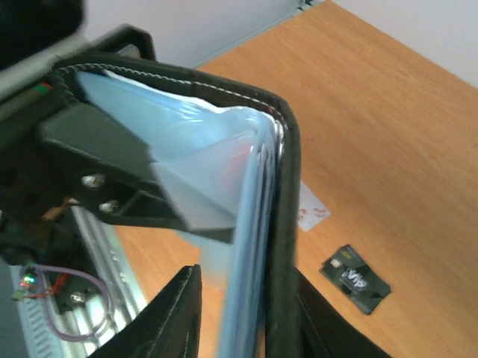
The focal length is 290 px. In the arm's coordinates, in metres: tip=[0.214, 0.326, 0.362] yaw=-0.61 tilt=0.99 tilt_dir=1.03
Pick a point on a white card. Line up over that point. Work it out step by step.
White card: pixel (312, 212)
Where the gripper would land: (238, 280)
Gap right in the picture ≈ 0.080 m
Gap up in the picture ≈ 0.175 m
Picture right, in the arm's axes = (cos(yaw), sin(yaw)) = (cos(-0.61), sin(-0.61)) = (0.820, -0.573)
Picture up, in the arm's axes = (-sin(yaw), cos(yaw)) = (0.573, 0.820)
Move = gap right · picture right + gap up · picture up = 0.080 · (0.820, -0.573) + 0.175 · (0.573, 0.820) = (0.166, 0.098) m
Goal = tip + move = (0.214, 0.326) + (0.166, 0.098) = (0.380, 0.424) m
Length of the move = √(0.166² + 0.098²) = 0.193 m
Lined up already (within 0.02 m)? 0.193 ≥ 0.02, so no
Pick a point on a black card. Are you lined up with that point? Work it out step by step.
Black card: pixel (346, 268)
Where the gripper would land: (238, 280)
Gap right in the picture ≈ 0.118 m
Gap up in the picture ≈ 0.085 m
Picture right, in the arm's axes = (cos(yaw), sin(yaw)) = (cos(-0.61), sin(-0.61)) = (0.820, -0.573)
Picture up, in the arm's axes = (-sin(yaw), cos(yaw)) = (0.573, 0.820)
Move = gap right · picture right + gap up · picture up = 0.118 · (0.820, -0.573) + 0.085 · (0.573, 0.820) = (0.145, 0.002) m
Goal = tip + move = (0.214, 0.326) + (0.145, 0.002) = (0.359, 0.328) m
Length of the move = √(0.145² + 0.002²) = 0.145 m
Lined up (within 0.02 m)? 0.145 ≥ 0.02, so no
